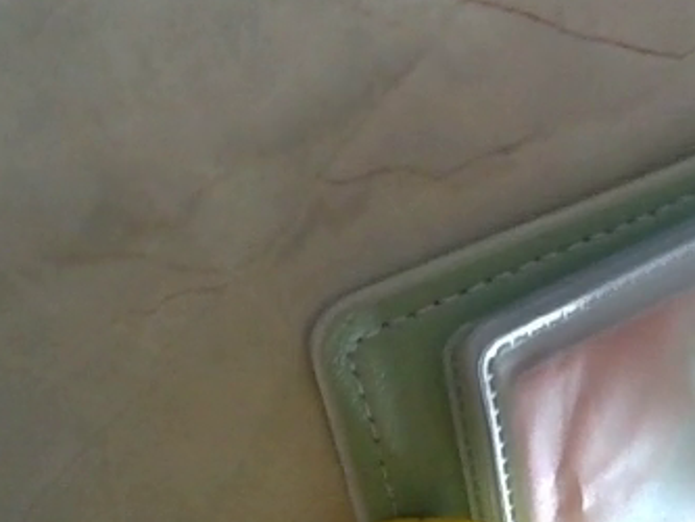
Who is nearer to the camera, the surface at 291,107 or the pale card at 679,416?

the surface at 291,107

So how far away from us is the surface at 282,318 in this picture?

about 3.1 in

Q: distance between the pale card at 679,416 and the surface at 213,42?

about 2.8 in

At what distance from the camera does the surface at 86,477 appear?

about 3.0 in

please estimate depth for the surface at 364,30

about 2.9 in

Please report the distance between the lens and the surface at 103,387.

about 2.9 in

